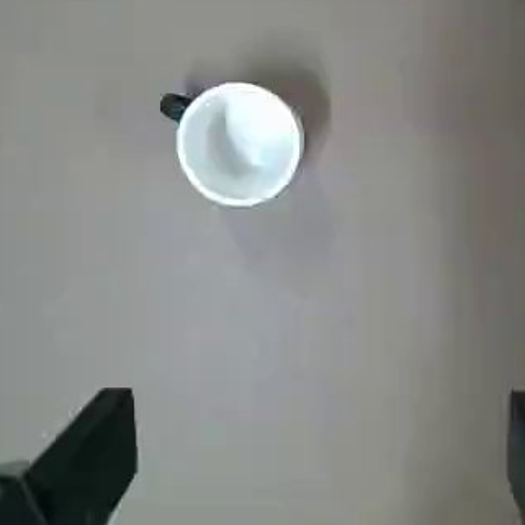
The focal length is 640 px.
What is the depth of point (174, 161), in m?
0.584
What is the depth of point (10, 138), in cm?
58.1
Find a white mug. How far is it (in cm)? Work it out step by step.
Pixel: (237, 134)
Endpoints: (179, 155), (303, 132)
Size in pixels = √((303 - 179)² + (155 - 132)²) = 126 px
True size ≈ 10.3 cm
Distance = focal length × true size / size in pixels = 640 × 10.3 / 126 = 52.3 cm
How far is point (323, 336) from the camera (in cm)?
60.3
